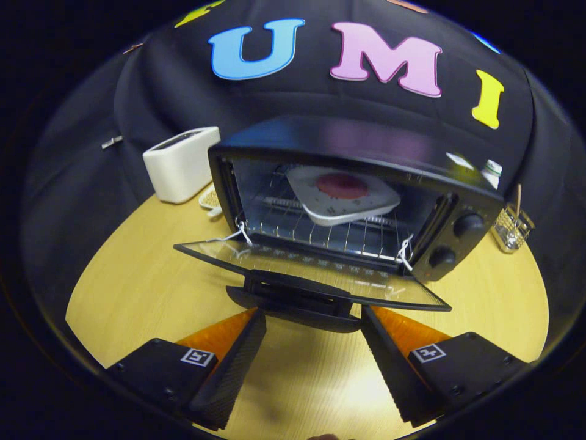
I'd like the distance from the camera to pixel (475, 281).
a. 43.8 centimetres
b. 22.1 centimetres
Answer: b.
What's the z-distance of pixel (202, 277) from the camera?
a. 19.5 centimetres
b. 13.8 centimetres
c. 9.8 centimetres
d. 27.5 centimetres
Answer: d.
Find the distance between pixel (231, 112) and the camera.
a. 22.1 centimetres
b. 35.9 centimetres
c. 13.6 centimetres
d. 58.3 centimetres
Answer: d.
